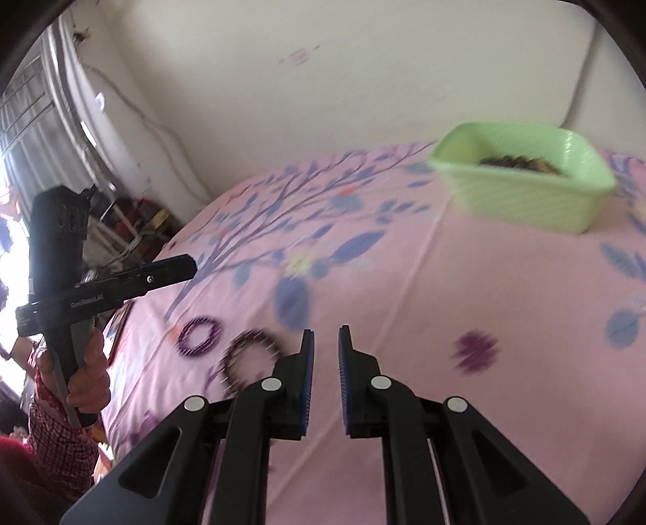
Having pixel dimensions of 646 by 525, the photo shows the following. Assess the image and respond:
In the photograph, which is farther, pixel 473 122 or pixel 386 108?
pixel 386 108

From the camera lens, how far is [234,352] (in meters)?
0.197

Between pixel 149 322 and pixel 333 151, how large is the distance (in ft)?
1.449

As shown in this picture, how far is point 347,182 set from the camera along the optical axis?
343 mm

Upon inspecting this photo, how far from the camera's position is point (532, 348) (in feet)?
0.323

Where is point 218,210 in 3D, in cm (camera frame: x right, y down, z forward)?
(-25.4, -15.7, 54.3)

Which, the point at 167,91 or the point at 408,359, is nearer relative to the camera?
the point at 408,359

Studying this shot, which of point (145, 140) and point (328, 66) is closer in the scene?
point (328, 66)

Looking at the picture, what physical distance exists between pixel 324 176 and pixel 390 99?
17.4cm

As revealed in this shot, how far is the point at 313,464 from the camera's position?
0.111 meters

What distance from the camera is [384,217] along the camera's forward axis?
242 millimetres

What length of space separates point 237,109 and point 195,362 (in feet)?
1.668

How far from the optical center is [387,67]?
0.827ft

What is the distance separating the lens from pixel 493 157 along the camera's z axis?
0.234 metres

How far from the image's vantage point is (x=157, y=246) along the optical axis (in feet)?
2.239

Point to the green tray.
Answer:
[521,201]

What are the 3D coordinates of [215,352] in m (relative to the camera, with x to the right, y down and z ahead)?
(-0.101, 0.071, 0.208)

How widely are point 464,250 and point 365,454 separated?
0.156m
